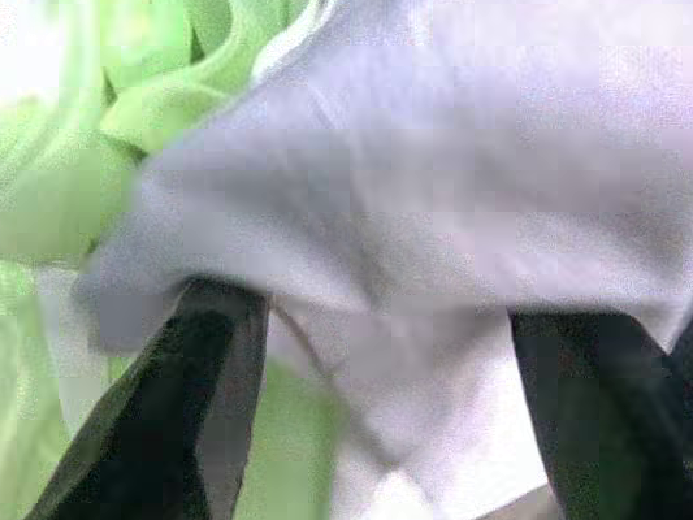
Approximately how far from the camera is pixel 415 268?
2.91 inches

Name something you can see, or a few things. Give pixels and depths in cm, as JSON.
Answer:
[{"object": "green cloth", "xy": [91, 133], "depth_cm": 13.7}, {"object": "white garment", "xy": [454, 183], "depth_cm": 6.5}]

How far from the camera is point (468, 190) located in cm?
6.5

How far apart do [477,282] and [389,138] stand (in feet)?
0.07

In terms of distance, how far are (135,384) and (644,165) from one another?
6.5 cm

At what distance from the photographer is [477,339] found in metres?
0.10

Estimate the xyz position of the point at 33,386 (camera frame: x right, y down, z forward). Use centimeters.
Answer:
(-12.9, 5.2, 21.9)

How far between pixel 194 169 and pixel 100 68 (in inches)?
3.10

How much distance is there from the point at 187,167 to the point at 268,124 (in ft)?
0.05

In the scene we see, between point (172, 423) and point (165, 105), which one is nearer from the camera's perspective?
point (172, 423)

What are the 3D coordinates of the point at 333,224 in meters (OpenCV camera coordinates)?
(-0.002, -0.005, 0.073)

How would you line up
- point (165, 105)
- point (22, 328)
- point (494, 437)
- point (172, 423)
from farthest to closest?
point (22, 328)
point (165, 105)
point (494, 437)
point (172, 423)

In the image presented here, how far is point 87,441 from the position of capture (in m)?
0.06

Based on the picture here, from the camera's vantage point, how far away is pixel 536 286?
0.227 feet

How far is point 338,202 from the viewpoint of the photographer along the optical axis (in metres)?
0.07

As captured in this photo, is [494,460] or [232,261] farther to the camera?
[494,460]

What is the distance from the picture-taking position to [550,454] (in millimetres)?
77

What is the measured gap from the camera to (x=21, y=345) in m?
0.21
